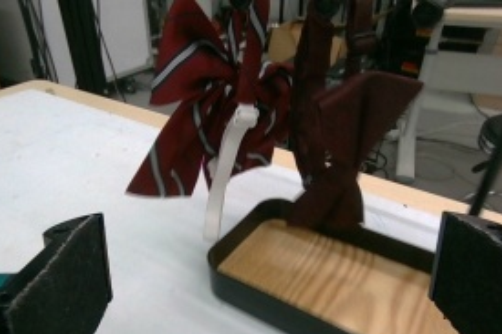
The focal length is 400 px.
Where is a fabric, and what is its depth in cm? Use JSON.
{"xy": [212, 75], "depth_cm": 24.1}
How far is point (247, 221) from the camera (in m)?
0.31
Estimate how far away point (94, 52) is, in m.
1.36
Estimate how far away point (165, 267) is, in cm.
30.8
